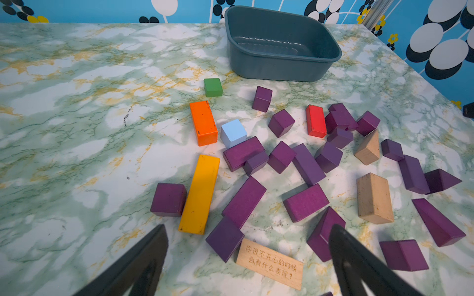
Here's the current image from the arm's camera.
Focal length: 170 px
Operator: Pulling a blind down over this picture from the top, which disappears first: the green cube at pixel 213,86 or the purple cube at pixel 170,193? Format: JSON
Robot: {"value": "the green cube"}
Operator: With +z pointing forward from the camera, does the green cube at pixel 213,86 have the lesser z coordinate compared with the purple cube at pixel 170,193? Format: JSON
Robot: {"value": "no"}
Operator: Flicking between left and right images of a stereo camera here, which would appear to jump more: the green cube at pixel 213,86 or the purple cube at pixel 170,193? Format: JSON
Robot: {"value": "the purple cube"}
